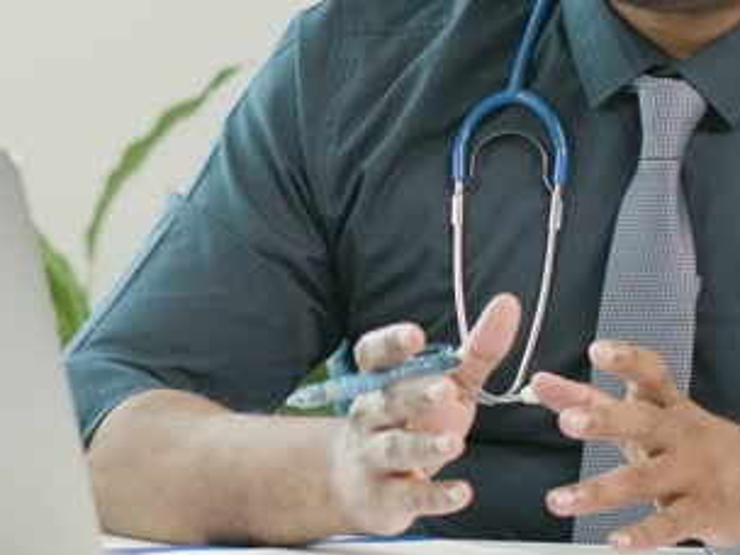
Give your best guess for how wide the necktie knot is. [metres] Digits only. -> 0.04
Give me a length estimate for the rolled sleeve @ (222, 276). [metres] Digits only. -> 0.30
